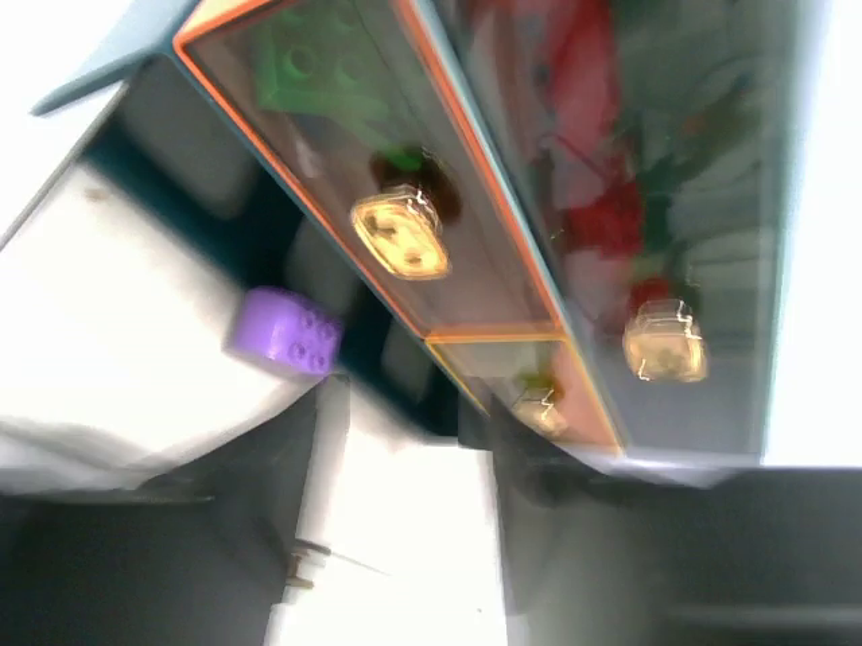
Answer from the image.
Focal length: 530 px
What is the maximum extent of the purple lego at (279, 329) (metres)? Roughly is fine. 0.06 metres
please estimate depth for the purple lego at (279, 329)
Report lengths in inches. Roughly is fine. 10 inches
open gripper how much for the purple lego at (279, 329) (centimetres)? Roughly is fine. 4 centimetres
